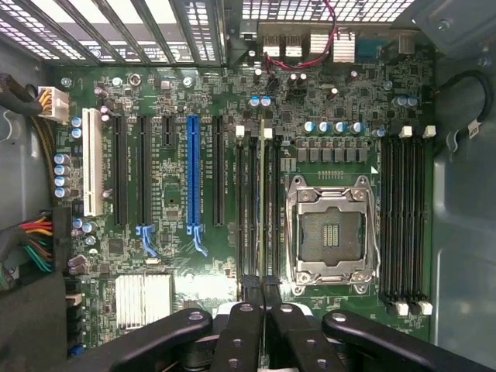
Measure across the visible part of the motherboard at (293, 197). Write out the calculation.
Actual size ≈ 31.7 cm
Opposite edges: (59, 203), (430, 194)
Size in pixels = sqrt((430 - 59)^2 + (203 - 194)^2) = 371 px
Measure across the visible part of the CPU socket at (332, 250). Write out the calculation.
Actual size ≈ 8.3 cm
Opposite edges: (332, 187), (332, 284)
Size in pixels = 284 - 187 = 97 px
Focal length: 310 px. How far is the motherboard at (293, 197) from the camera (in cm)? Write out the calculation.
Distance from the camera = focal length * actual size / size in pixels = 310 * 31.7 / 371 = 26.5 cm
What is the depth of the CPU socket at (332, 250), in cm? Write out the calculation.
Distance from the camera = focal length * actual size / size in pixels = 310 * 8.3 / 97 = 26.5 cm
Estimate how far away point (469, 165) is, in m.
0.229
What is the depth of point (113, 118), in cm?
24.5
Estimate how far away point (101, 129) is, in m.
0.252
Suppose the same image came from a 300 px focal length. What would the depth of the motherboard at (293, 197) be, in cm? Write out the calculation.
Distance from the camera = focal length * actual size / size in pixels = 300 * 31.7 / 371 = 25.6 cm
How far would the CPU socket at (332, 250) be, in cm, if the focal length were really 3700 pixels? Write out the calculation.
Distance from the camera = focal length * actual size / size in pixels = 3700 * 8.3 / 97 = 316.6 cm
